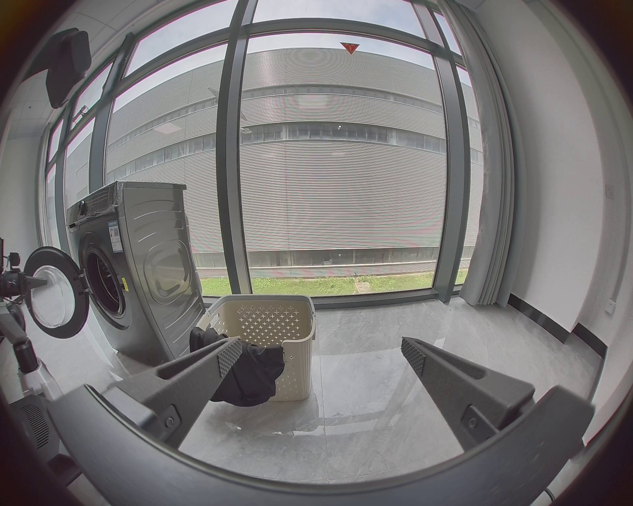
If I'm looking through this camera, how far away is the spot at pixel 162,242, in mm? ~564 mm
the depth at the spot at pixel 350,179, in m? ~0.965 m
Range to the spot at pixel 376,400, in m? ~0.511 m
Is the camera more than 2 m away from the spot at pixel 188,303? No
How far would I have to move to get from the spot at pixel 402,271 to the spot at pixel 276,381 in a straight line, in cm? ~108.7 cm
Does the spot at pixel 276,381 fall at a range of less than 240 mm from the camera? No
